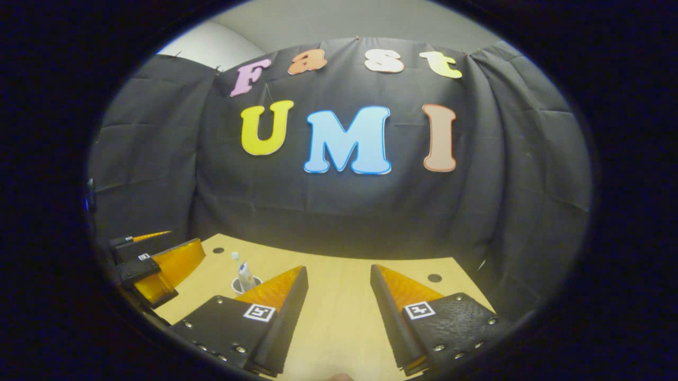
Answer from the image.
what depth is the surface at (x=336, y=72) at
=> Close to 509 mm.
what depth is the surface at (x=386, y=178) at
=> Close to 535 mm.
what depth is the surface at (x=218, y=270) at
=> Close to 394 mm.
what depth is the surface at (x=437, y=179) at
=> Close to 501 mm.
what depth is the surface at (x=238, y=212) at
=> Close to 695 mm.
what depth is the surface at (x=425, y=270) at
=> Close to 456 mm.
